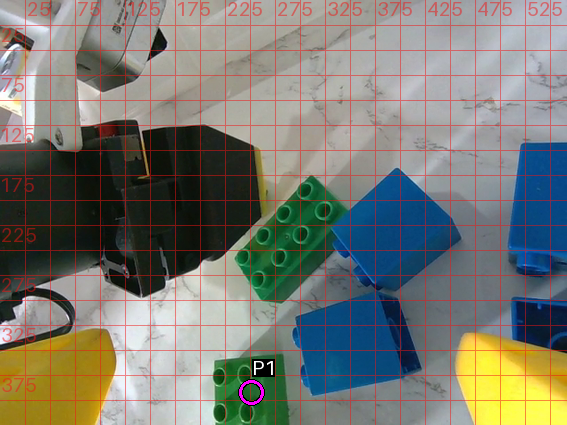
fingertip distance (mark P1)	8.7 cm
